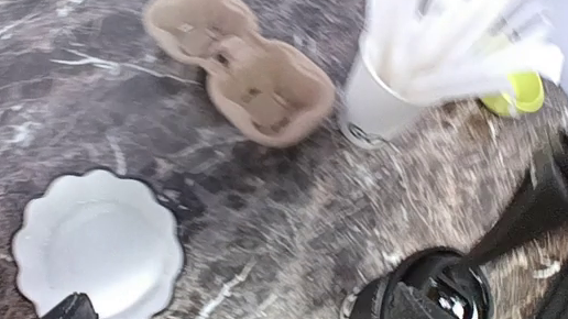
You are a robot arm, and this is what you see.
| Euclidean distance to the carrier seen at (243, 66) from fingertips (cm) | 28.7 |
